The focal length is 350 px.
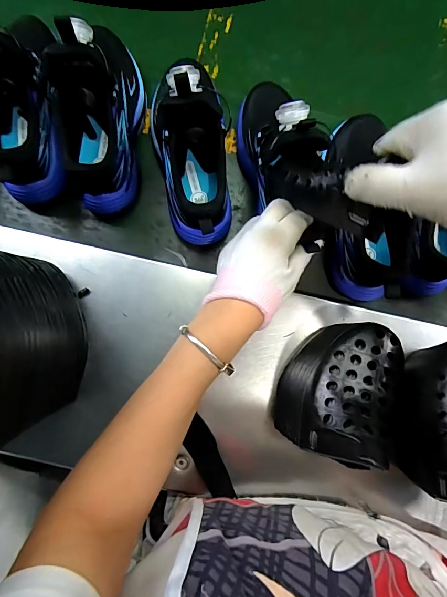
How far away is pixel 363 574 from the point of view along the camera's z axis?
0.225m

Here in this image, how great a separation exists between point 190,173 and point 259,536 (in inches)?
13.93

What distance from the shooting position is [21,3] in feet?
1.478

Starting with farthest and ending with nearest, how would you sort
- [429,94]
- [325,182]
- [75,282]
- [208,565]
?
1. [429,94]
2. [75,282]
3. [325,182]
4. [208,565]

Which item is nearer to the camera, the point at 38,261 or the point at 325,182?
the point at 325,182

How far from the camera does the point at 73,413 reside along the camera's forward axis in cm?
37.2

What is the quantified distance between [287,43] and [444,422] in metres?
0.481

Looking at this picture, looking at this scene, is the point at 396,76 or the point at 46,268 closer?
the point at 46,268

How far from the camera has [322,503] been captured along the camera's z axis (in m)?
0.353

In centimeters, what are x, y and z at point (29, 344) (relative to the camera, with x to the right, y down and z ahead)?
(-15.2, 3.6, 27.3)

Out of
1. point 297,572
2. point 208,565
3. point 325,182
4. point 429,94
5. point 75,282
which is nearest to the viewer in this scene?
point 208,565

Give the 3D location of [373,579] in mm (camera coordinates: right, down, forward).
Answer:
(98, 184, 228)

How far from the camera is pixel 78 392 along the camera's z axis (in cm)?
37.6

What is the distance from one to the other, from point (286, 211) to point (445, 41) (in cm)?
36.6

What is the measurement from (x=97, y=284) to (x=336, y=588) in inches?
13.31

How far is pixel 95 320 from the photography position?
0.392 metres

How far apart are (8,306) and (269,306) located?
0.204m

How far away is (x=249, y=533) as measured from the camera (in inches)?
8.89

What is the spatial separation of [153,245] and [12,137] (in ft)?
0.663

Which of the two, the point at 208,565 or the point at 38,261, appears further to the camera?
the point at 38,261

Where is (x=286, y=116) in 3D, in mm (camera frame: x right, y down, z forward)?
(58, -165, 317)

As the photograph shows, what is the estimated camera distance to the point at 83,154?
39.5cm

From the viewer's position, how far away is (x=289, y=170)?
306 mm
